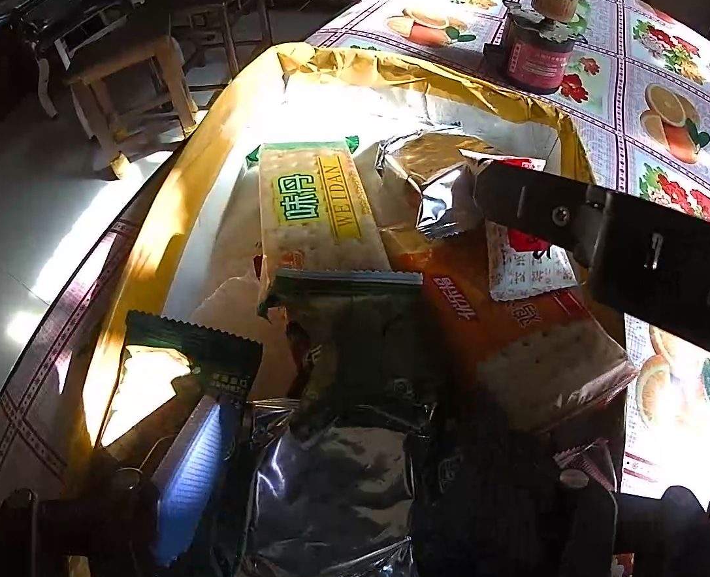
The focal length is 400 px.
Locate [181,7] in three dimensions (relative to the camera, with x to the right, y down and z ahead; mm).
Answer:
(-620, -1012, 1082)

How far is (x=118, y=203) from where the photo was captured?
1.238m

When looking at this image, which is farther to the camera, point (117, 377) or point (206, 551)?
point (117, 377)

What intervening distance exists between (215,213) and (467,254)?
0.122m

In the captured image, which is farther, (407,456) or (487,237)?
(487,237)

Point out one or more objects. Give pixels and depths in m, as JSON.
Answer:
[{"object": "yellow-rimmed tray", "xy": [417, 74], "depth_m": 0.215}, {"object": "wooden cap", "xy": [555, 1], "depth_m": 0.203}, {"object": "wooden stool", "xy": [123, 93], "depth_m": 1.372}, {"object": "yellow-green cracker packet", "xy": [313, 211], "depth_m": 0.167}]

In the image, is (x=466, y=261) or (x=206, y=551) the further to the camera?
(x=466, y=261)

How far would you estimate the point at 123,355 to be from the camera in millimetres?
128

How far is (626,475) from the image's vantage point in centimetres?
14.3

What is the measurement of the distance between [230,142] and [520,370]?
6.63 inches

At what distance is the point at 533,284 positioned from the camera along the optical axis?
14.1cm

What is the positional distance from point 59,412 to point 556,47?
0.389m

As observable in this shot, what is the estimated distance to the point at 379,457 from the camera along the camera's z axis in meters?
0.128

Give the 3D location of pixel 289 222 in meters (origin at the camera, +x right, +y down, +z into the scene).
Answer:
(-0.027, -0.027, 0.162)

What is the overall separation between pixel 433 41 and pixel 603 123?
16.3 centimetres

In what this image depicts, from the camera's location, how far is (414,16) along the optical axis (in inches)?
12.79

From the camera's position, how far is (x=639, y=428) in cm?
15.3

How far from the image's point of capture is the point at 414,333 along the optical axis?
0.140m
